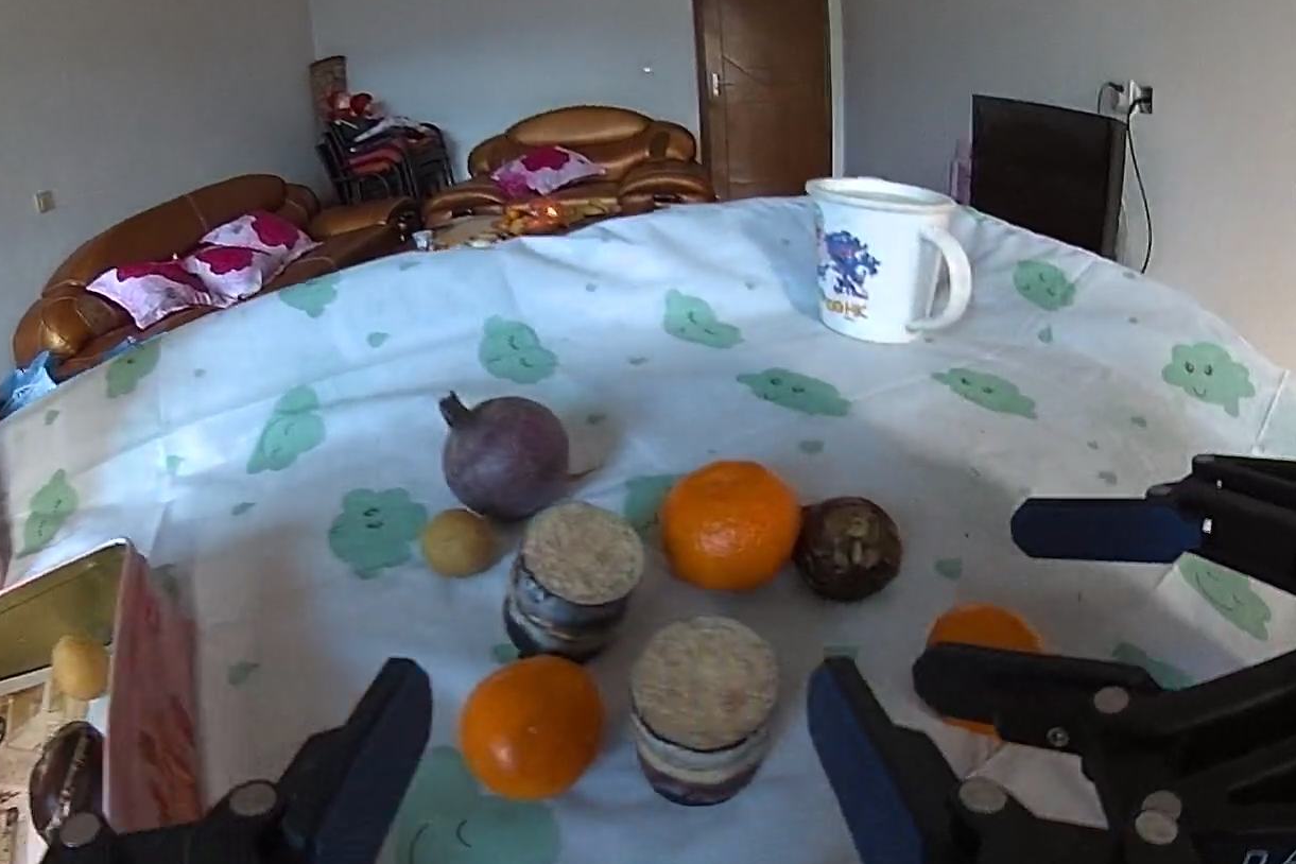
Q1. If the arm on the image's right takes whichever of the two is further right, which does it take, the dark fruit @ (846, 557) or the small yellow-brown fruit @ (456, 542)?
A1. the dark fruit

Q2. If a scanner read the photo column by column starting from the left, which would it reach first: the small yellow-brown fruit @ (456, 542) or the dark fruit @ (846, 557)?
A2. the small yellow-brown fruit

